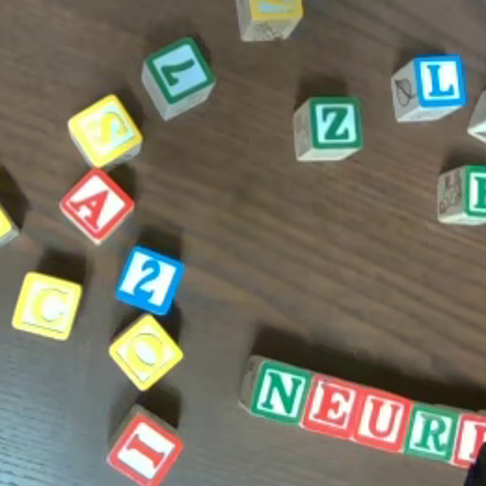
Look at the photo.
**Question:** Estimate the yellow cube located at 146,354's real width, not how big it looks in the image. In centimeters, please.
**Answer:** The yellow cube located at 146,354: about 3.0 centimeters.

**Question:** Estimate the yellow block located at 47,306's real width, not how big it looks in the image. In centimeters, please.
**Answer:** That'd be about 3.0 centimeters.

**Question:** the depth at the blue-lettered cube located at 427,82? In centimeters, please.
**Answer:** That's 35.0 centimeters.

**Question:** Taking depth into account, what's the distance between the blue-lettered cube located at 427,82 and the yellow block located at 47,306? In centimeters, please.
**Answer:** About 24.9 centimeters, straight-line.

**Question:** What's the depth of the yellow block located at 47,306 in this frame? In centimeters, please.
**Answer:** The yellow block located at 47,306 sits about 31.4 centimeters away.

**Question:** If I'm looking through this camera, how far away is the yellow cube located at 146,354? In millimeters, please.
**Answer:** The depth is 320 millimeters.

